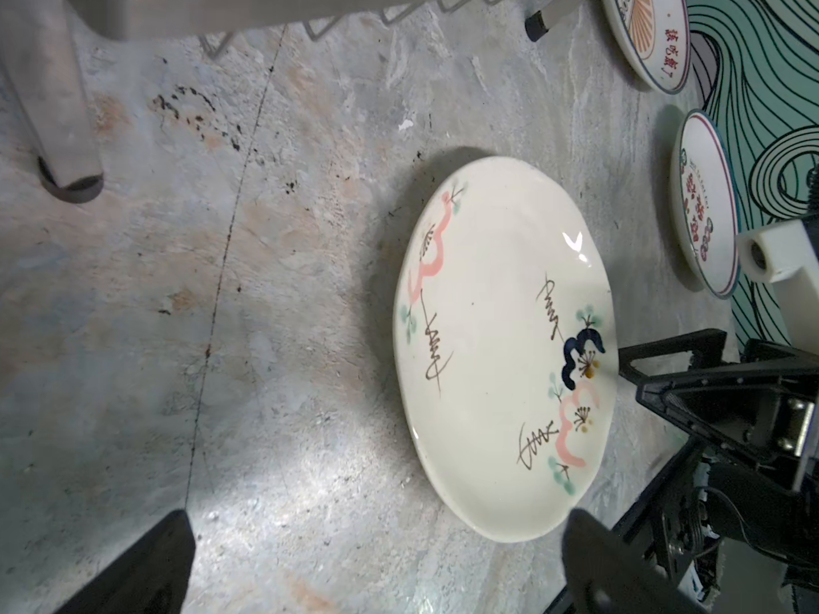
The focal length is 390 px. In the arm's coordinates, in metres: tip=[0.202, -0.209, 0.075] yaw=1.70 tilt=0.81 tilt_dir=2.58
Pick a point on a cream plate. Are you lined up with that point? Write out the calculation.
Cream plate: pixel (501, 288)
Where the gripper would land if lowered vertically: (273, 463)
Offset right in the picture ~ 0.136 m
Offset up in the picture ~ 0.077 m
Picture right, in the arm's axes = (cos(yaw), sin(yaw)) = (cos(1.70), sin(1.70)) = (-0.129, 0.992)
Picture up, in the arm's axes = (-sin(yaw), cos(yaw)) = (-0.992, -0.129)
Move = offset right * picture right + offset up * picture up = 0.136 * (-0.129, 0.992) + 0.077 * (-0.992, -0.129) = (-0.094, 0.125) m
New position = tip + move = (0.202, -0.209) + (-0.094, 0.125) = (0.108, -0.084) m
Distance to move = sqrt((-0.094)**2 + 0.125**2) = 0.156 m
Lined up (within 0.02 m)? 0.156 >= 0.02, so no
